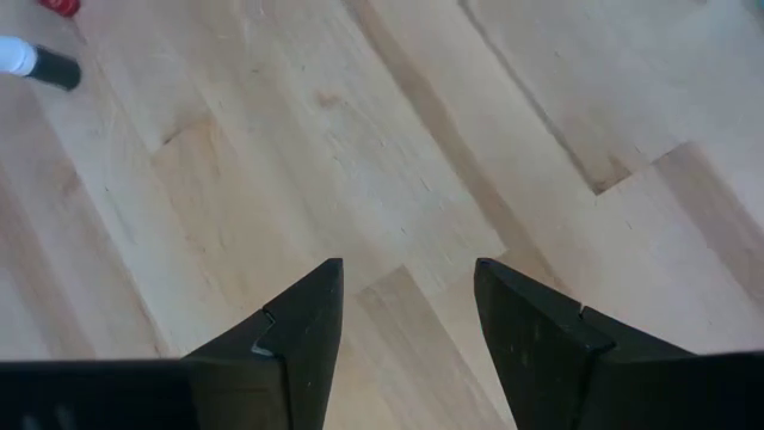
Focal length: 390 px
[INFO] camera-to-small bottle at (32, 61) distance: 196 millimeters
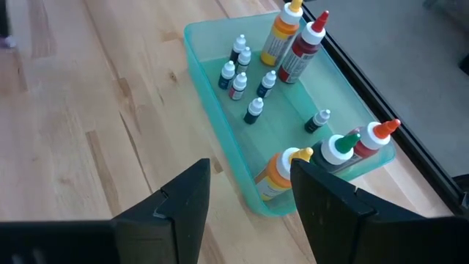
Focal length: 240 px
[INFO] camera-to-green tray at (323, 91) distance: 368 millimeters
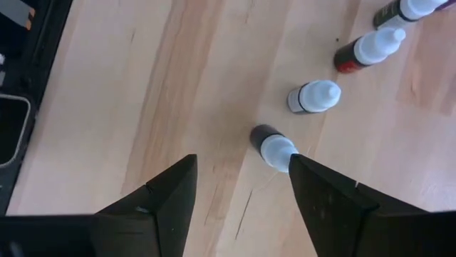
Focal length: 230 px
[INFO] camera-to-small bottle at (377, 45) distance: 120 millimeters
